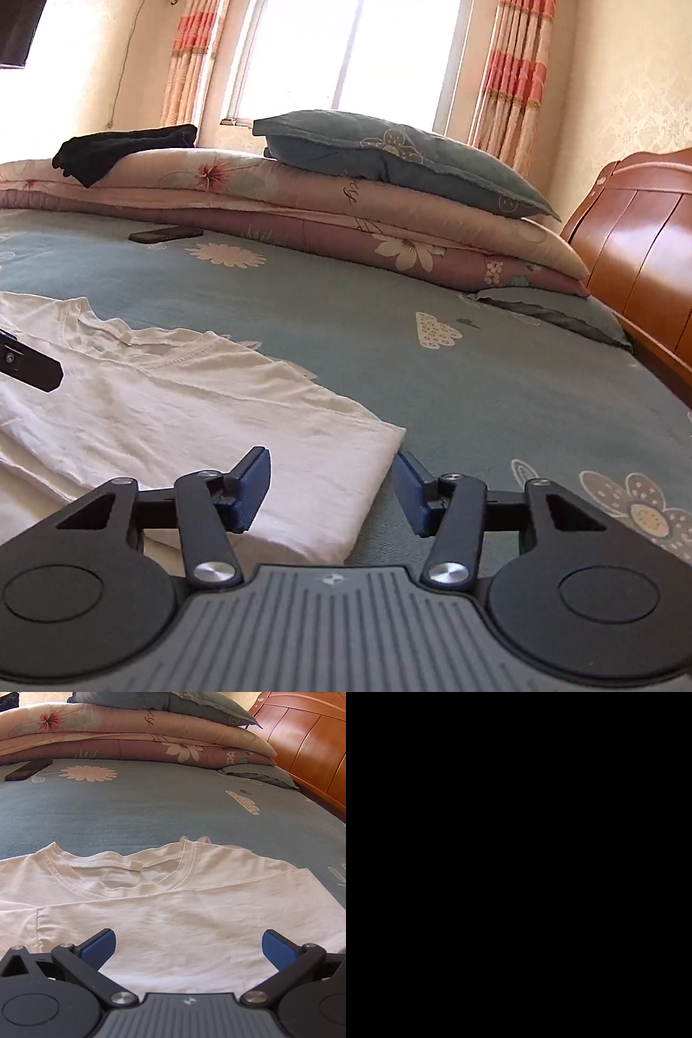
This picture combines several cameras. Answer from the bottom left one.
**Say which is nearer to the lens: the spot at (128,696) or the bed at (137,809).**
the bed at (137,809)

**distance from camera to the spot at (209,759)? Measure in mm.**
about 792mm

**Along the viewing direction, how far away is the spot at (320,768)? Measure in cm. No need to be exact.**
about 81cm

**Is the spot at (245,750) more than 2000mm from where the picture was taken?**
no

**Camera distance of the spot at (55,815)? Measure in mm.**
about 323mm

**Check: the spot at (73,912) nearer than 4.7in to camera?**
no

